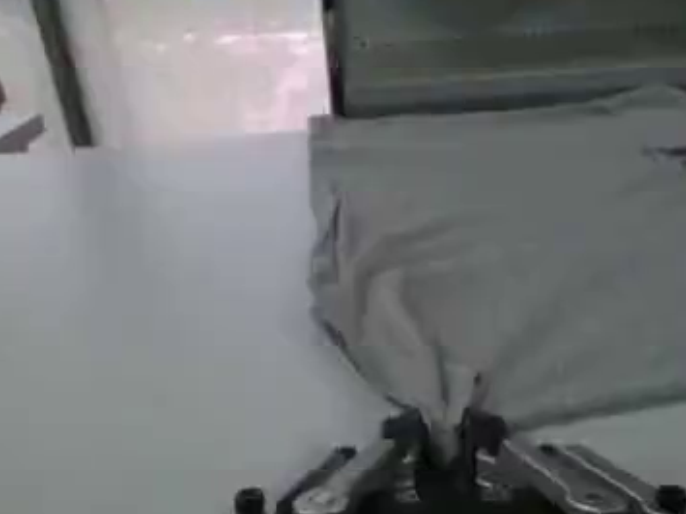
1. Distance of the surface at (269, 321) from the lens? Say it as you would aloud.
thirty-one centimetres
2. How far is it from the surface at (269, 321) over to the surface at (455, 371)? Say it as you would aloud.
ten centimetres
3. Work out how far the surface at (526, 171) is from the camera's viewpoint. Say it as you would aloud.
forty-six centimetres
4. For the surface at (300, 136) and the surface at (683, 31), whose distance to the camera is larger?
the surface at (683, 31)
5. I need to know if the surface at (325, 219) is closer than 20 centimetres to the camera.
no
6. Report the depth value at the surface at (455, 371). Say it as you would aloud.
twenty-five centimetres
